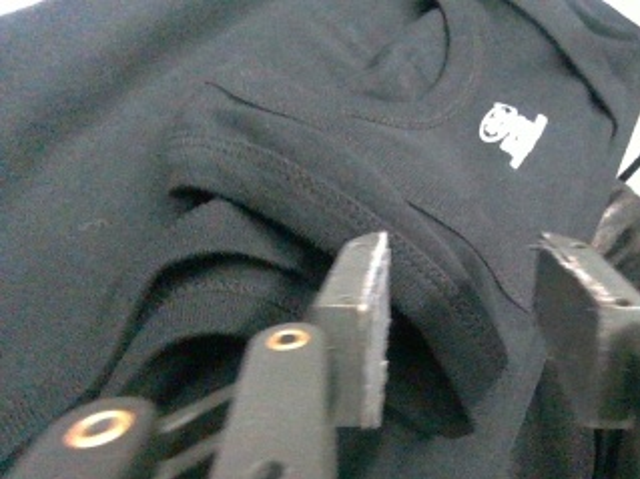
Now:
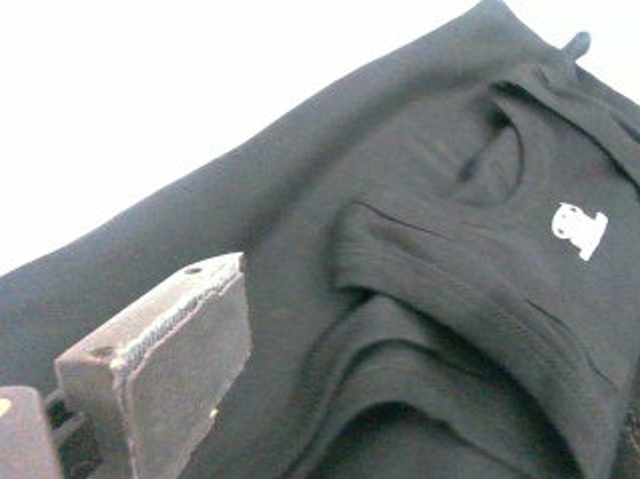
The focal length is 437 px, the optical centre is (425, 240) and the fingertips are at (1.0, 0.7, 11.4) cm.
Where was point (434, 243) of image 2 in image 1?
[296, 132]
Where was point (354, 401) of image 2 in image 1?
[160, 334]
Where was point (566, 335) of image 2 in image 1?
[465, 251]
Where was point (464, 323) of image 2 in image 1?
[322, 232]
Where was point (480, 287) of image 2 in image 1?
[347, 186]
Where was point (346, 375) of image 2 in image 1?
[153, 300]
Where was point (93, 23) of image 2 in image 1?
out of view
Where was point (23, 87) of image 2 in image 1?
out of view
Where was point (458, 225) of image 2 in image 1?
[343, 116]
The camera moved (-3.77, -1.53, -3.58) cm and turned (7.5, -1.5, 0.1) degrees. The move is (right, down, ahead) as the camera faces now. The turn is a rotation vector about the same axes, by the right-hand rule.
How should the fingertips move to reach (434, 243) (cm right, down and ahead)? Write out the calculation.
Match in image 1: (296, 132)
Lens distortion: small
Corrected for the turn = (296, 132) rotated by (-7.5, 1.5, -0.1) degrees = (311, 192)
Shift in x = 311 - 434 = -123 px
Pixels from centre = 311 - 425 = -114 px
Depth = (focal length * move right - pixels from centre * move ahead) / shift = (437 * (-3.77) - (-114) * (-3.58)) / (-123) = (-1647.49 - 408.12) / (-123) = -2055.61 / (-123) = 16.7 cm
Right of the camera = (x - centre x) * depth / focal length = (434 - 425) * 16.7 / 437 = 0.3 cm
Down from the camera = (y - centre y) * depth / focal length = (243 - 240) * 16.7 / 437 = 0.1 cm
From the fingertips = (right, down, depth) - fingertips = (0.3, 0.1, 16.7) - (1.0, 0.7, 11.4) = (-0.7, -0.6, 5.3) cm
Between the fingers? no
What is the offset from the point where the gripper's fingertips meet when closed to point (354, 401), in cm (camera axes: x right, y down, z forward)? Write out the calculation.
Match in image 1: (160, 334)
Lens distortion: small
Corrected for the turn = (160, 334) rotated by (-7.5, 1.5, -0.1) degrees = (166, 394)
Shift in x = 166 - 354 = -188 px
Pixels from centre = 166 - 425 = -259 px
Depth = (focal length * move right - pixels from centre * move ahead) / shift = (437 * (-3.77) - (-259) * (-3.58)) / (-188) = (-1647.49 - 927.22) / (-188) = -2574.71 / (-188) = 13.7 cm
Right of the camera = (x - centre x) * depth / focal length = (354 - 425) * 13.7 / 437 = -2.2 cm
Down from the camera = (y - centre y) * depth / focal length = (401 - 240) * 13.7 / 437 = 5.0 cm
From the fingertips = (right, down, depth) - fingertips = (-2.2, 5.0, 13.7) - (1.0, 0.7, 11.4) = (-3.2, 4.3, 2.3) cm
Between the fingers? no
